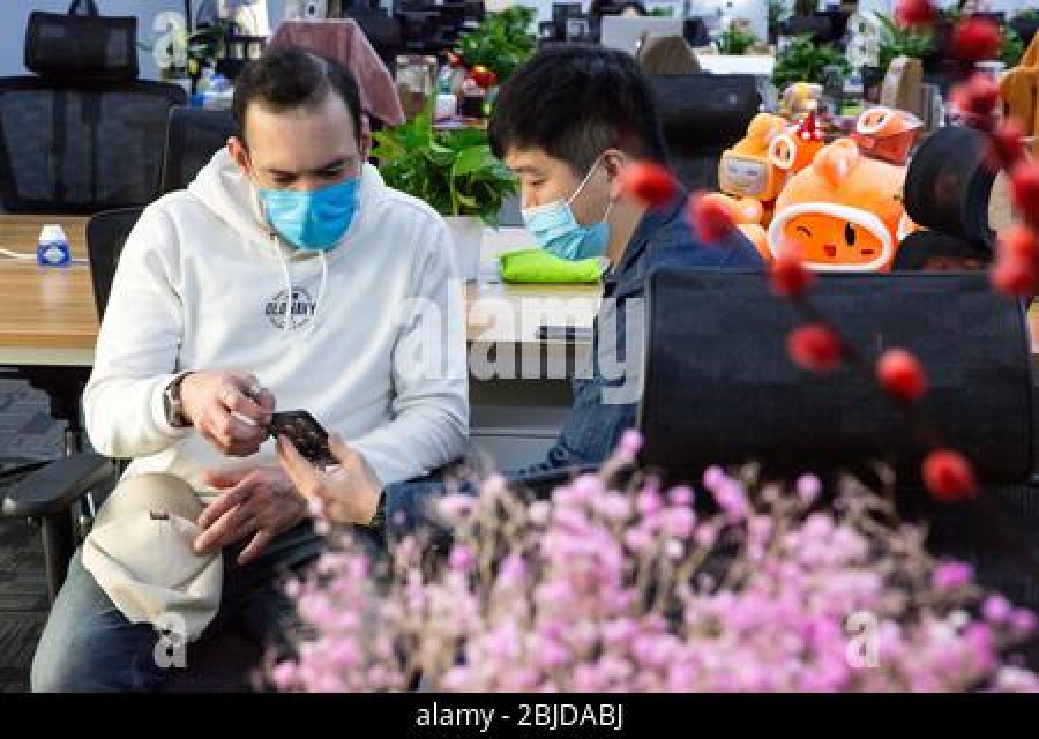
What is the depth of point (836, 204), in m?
2.57
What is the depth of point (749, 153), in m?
2.98
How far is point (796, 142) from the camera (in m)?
3.00
